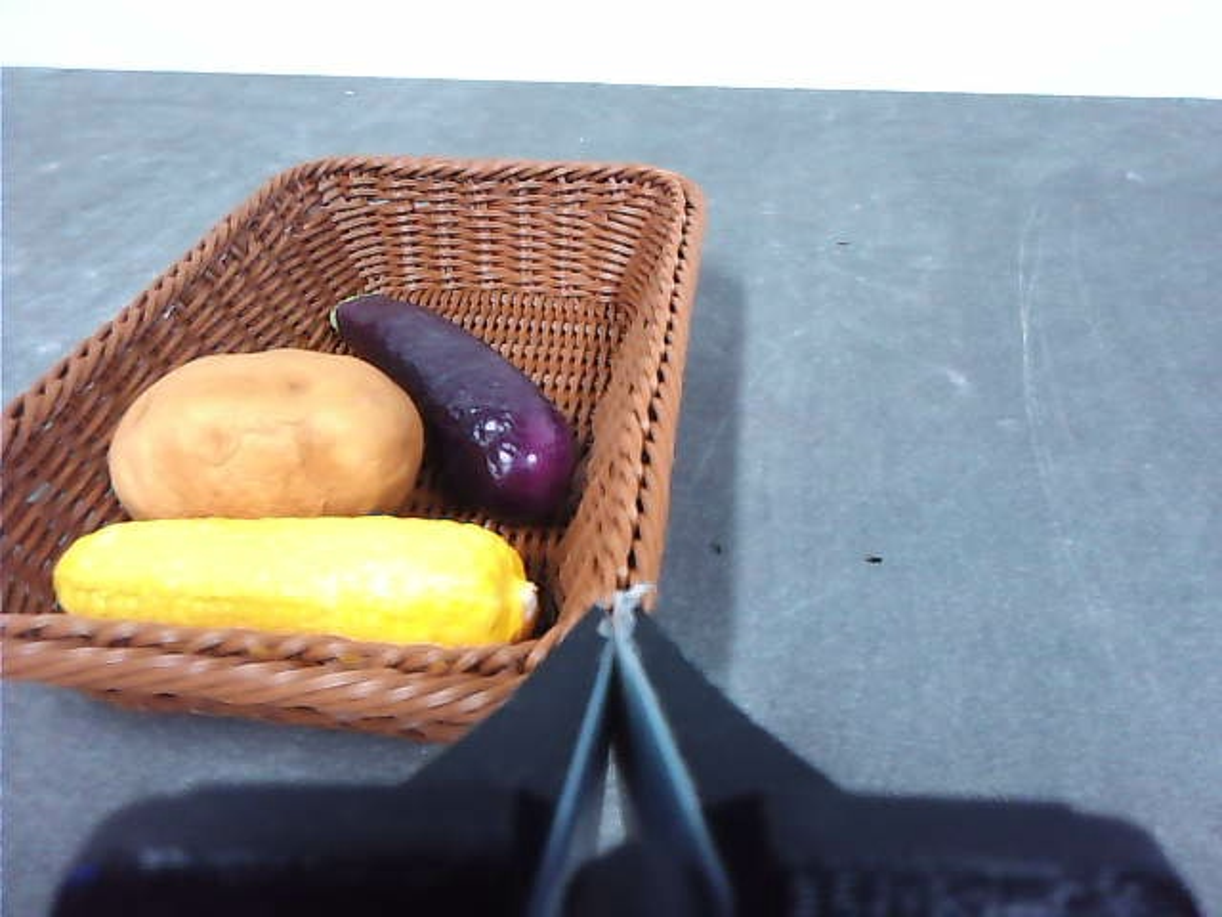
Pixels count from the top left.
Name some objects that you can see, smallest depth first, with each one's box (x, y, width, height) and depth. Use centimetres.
1. yellow corn cob: [53, 516, 484, 130]; 21.2 cm
2. purple eggplant: [330, 294, 247, 226]; 26.3 cm
3. brown wicker basket: [0, 157, 705, 584]; 39.8 cm

